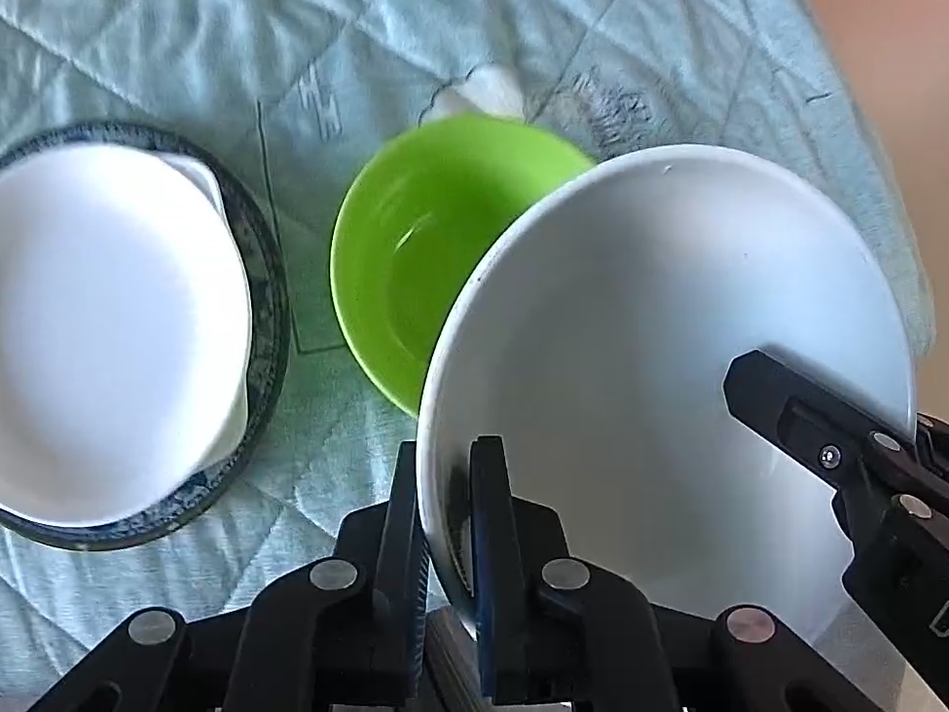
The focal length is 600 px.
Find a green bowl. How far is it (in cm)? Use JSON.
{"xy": [436, 248], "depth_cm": 26.1}
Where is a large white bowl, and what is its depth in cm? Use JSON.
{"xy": [660, 365], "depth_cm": 13.7}
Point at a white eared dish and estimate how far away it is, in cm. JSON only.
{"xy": [86, 326], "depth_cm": 21.5}
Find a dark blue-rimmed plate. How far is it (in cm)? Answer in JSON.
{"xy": [261, 268], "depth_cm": 24.1}
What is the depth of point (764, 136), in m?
0.353
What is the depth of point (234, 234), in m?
0.241
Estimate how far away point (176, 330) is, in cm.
22.5
